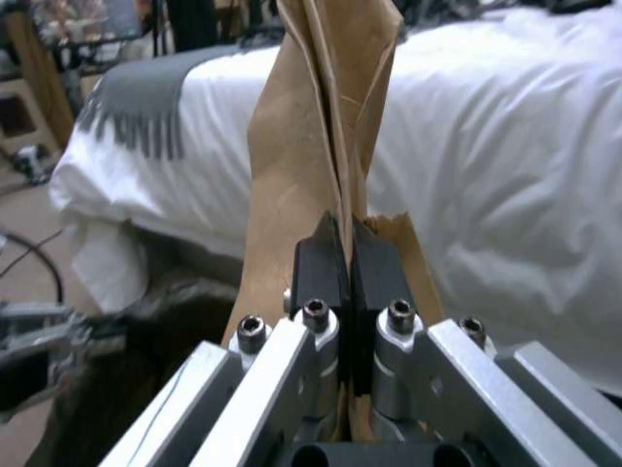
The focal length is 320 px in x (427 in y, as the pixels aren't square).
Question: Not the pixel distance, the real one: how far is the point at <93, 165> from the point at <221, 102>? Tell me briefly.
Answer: Around 41.8 cm, point to point.

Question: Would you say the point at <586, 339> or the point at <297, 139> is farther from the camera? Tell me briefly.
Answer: The point at <586, 339> lies farther out.

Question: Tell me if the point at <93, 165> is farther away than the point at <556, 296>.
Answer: Yes

